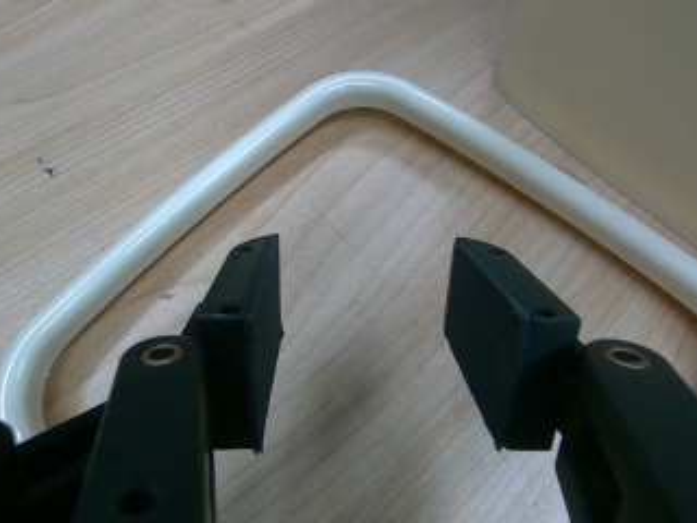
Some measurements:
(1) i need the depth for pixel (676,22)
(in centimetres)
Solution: 12.4 centimetres.
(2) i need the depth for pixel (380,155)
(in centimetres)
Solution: 16.7 centimetres.
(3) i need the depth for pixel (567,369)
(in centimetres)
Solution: 7.5 centimetres.
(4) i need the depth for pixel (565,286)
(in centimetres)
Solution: 14.8 centimetres.
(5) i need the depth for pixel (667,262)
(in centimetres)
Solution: 14.0 centimetres.
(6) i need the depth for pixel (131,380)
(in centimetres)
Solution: 6.4 centimetres.
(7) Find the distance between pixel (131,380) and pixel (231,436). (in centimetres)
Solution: 2.2 centimetres.
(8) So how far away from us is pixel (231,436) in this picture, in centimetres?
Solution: 7.8 centimetres.
